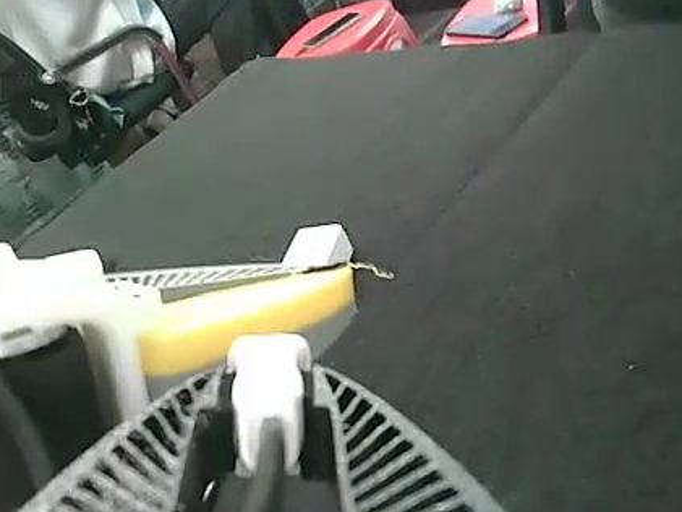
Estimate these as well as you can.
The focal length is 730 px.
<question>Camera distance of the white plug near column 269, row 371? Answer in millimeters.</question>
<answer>123 mm</answer>
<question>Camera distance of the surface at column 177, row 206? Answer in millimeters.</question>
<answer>535 mm</answer>
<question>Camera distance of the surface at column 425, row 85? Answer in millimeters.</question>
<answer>511 mm</answer>
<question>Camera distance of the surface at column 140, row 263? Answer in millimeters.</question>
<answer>490 mm</answer>
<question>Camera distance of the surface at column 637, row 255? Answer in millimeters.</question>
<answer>311 mm</answer>
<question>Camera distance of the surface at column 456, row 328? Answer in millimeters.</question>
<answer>321 mm</answer>
